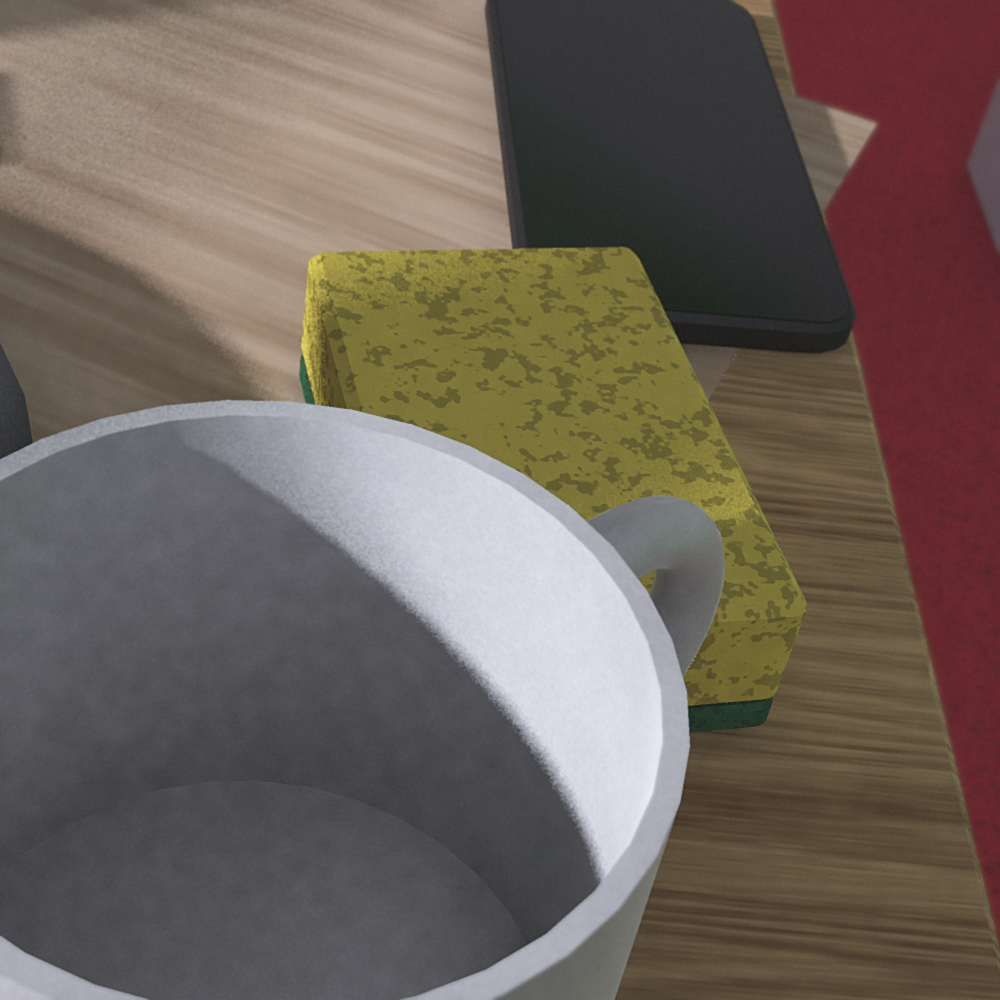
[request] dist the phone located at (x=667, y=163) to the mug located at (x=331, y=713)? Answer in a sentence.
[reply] That's roughly 20.1 cm.
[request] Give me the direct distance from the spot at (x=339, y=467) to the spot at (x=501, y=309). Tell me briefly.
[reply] About 10.5 cm, straight-line.
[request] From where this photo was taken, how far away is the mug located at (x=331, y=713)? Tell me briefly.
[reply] 26.3 cm.
